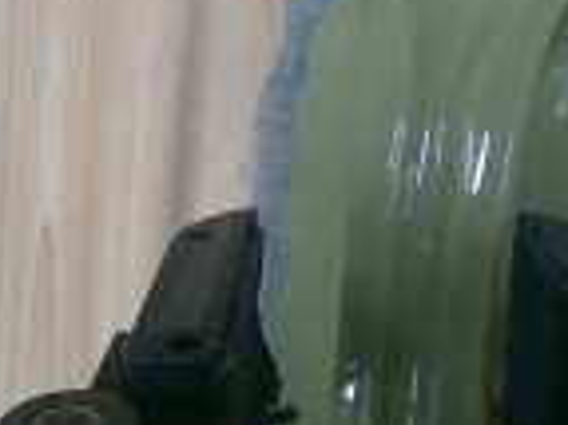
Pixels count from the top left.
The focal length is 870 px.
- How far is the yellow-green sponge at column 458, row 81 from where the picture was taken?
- About 10.0 cm from the camera.
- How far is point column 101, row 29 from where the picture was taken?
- About 22.9 cm from the camera.
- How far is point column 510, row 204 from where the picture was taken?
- About 10.0 cm from the camera.
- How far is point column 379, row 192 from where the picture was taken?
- About 10.1 cm from the camera.
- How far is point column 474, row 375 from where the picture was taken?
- About 9.9 cm from the camera.
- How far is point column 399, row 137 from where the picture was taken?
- About 10.1 cm from the camera.
